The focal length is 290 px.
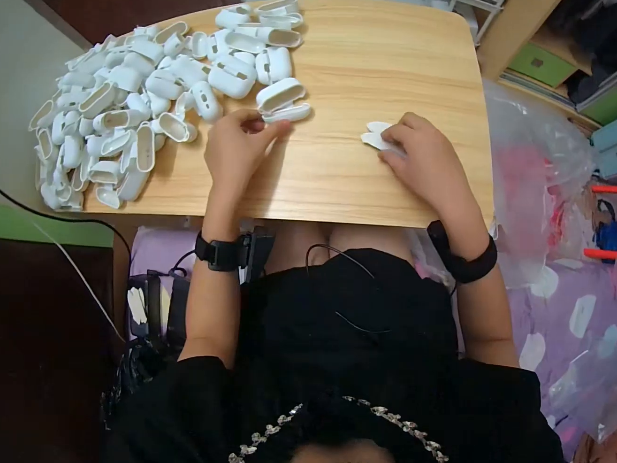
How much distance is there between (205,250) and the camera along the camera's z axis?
309 millimetres

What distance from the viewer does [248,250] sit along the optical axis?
1.126 ft

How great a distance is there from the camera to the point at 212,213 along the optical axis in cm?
31.2

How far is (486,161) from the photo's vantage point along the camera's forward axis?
349 millimetres

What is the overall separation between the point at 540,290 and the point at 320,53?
2.136 feet

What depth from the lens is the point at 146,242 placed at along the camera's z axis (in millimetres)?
541

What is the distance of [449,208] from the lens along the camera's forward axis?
0.26 meters

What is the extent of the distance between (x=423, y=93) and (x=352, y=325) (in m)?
0.36

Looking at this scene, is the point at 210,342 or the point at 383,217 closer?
the point at 210,342

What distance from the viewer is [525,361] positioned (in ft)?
1.56

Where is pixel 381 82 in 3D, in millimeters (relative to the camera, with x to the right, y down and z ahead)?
(103, -215, 367)

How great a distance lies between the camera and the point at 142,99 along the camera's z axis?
1.191 ft

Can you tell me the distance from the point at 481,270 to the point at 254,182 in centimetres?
30.3

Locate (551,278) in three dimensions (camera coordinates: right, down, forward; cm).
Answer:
(55.3, 10.3, 47.8)

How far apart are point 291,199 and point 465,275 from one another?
234 millimetres

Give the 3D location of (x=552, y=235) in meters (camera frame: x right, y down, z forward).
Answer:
(0.840, 0.007, 0.733)

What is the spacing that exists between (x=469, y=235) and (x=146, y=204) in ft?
1.43

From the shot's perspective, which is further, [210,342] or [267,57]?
[267,57]

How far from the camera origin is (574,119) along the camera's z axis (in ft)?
2.75

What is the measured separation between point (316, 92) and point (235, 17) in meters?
0.20
